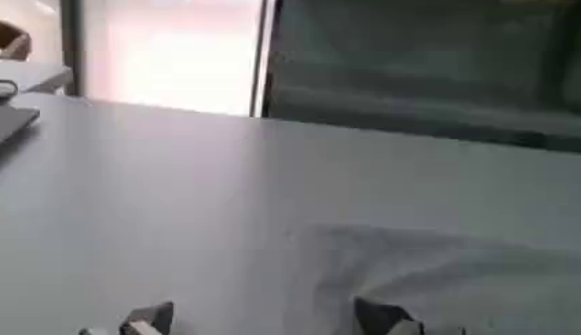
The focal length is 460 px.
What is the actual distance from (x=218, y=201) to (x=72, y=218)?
10.9 cm

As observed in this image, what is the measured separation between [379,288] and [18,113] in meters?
0.399

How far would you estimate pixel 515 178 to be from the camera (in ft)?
1.718

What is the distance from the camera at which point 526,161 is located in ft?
1.956

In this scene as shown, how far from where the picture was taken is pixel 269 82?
103.7 centimetres

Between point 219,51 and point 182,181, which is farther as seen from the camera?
point 219,51

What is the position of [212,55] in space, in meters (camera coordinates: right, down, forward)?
(-0.289, -0.405, 1.667)

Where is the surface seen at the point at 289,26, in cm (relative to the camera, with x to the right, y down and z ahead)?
(-0.8, -43.7, 146.4)

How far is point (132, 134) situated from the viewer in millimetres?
476

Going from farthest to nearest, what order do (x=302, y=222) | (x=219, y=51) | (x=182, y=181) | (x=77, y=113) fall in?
(x=219, y=51)
(x=77, y=113)
(x=182, y=181)
(x=302, y=222)

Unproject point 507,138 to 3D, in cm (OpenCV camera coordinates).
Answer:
(71.1, -9.2, 160.1)

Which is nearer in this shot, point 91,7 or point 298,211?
point 298,211

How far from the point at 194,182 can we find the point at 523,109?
1.161m

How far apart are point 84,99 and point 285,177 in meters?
0.319

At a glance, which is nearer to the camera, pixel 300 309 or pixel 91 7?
pixel 300 309

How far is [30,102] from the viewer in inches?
20.89

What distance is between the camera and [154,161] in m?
0.411

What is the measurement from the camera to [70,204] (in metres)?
0.311

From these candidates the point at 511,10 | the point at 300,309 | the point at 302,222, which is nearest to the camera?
the point at 300,309

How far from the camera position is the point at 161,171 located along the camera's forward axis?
1.287 ft

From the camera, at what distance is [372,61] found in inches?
60.08

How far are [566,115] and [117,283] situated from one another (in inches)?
54.18

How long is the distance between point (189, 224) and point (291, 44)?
49.16 inches
